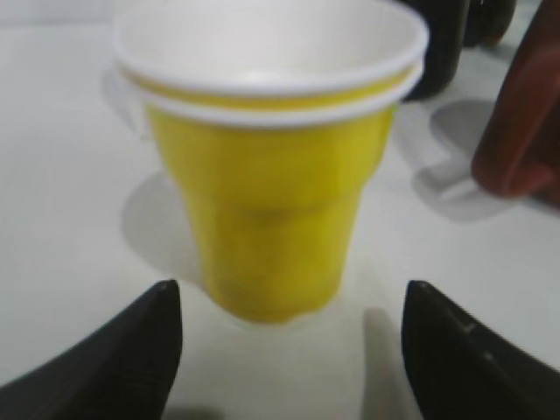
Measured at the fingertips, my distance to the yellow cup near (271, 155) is 5.6 cm.
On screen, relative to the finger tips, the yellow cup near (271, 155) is higher.
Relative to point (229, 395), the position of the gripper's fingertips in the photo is higher.
